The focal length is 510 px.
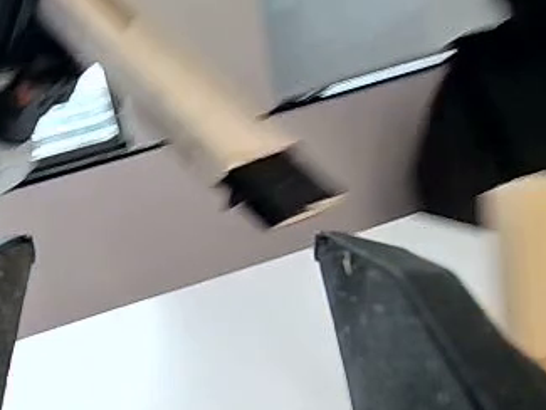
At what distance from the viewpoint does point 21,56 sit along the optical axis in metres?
0.279

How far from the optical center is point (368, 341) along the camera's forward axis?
0.085 metres

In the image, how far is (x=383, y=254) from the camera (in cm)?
8.6

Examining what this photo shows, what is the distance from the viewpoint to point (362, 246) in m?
0.093

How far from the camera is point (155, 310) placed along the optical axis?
827 mm

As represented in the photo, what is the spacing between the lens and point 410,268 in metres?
0.080

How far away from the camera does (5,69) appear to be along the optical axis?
0.283 m

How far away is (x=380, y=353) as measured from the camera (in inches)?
3.19
